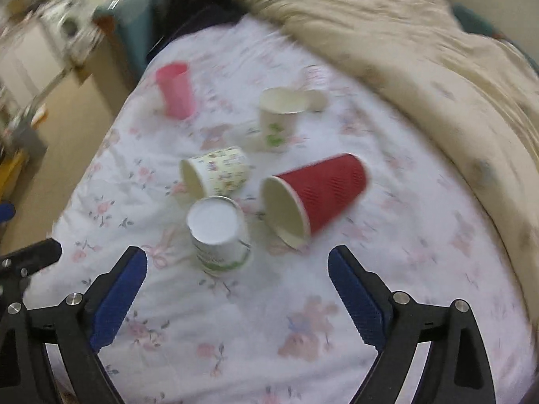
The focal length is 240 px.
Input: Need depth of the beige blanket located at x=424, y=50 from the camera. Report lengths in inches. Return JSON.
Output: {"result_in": 17.4}
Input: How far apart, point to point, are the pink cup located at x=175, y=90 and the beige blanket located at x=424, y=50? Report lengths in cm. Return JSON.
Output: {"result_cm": 65.5}
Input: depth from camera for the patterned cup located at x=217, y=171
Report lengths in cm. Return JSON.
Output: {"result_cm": 27.8}
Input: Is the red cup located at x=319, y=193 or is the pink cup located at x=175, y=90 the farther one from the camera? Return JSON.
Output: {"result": "pink cup"}
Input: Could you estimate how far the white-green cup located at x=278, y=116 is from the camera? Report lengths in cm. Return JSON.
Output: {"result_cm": 30.4}
